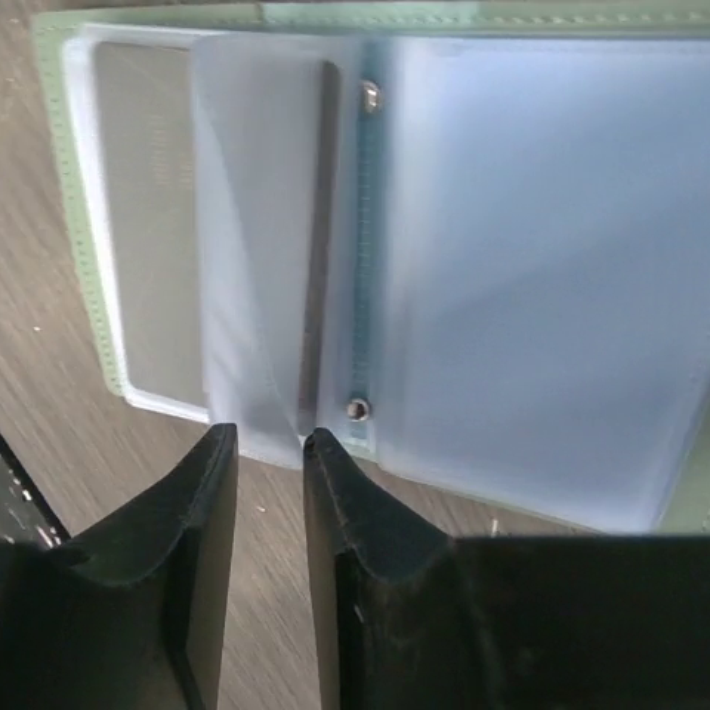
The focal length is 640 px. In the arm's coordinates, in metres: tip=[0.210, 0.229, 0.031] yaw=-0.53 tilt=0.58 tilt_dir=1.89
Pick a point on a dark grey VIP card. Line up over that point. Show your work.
Dark grey VIP card: at (141, 73)
Spot straight below the gripper: (283, 420)
Error right in the picture: about -0.032 m
Error up in the picture: about 0.078 m
Picture right, in the arm's axes = (cos(yaw), sin(yaw)) = (cos(-0.53), sin(-0.53)) = (0.863, -0.506)
Picture up, in the arm's axes = (-sin(yaw), cos(yaw)) = (0.506, 0.863)
Move = error right * picture right + error up * picture up = -0.032 * (0.863, -0.506) + 0.078 * (0.506, 0.863) = (0.012, 0.084) m
New position = tip + move = (0.210, 0.229) + (0.012, 0.084) = (0.222, 0.313) m
Length of the move = sqrt(0.012^2 + 0.084^2) = 0.085 m
Lined up to begin with (within 0.02 m)? 0.085 >= 0.02, so no
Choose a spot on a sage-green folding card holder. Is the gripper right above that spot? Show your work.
Sage-green folding card holder: at (154, 184)
Spot straight below the gripper: (283, 420)
Error right in the picture: about -0.031 m
Error up in the picture: about 0.055 m
Picture right, in the arm's axes = (cos(yaw), sin(yaw)) = (cos(-0.53), sin(-0.53)) = (0.863, -0.506)
Picture up, in the arm's axes = (-sin(yaw), cos(yaw)) = (0.506, 0.863)
Move = error right * picture right + error up * picture up = -0.031 * (0.863, -0.506) + 0.055 * (0.506, 0.863) = (0.001, 0.063) m
New position = tip + move = (0.210, 0.229) + (0.001, 0.063) = (0.211, 0.292) m
Length of the move = sqrt(0.001^2 + 0.063^2) = 0.063 m
Lined up (within 0.02 m)? 0.063 >= 0.02, so no
